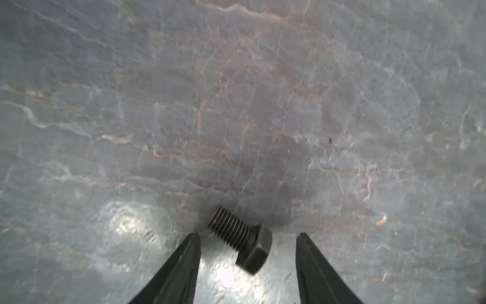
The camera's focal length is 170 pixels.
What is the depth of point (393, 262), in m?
0.124
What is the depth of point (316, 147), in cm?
10.7
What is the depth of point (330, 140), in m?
0.108
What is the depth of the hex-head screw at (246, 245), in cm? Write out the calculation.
True size: about 3.3 cm
Endpoints: (208, 227), (268, 255)
Size in pixels = sqrt((268 - 208)^2 + (255 - 227)^2) = 66 px
Depth = focal length * true size / size in pixels = 170 * 3.3 / 66 = 8.5 cm
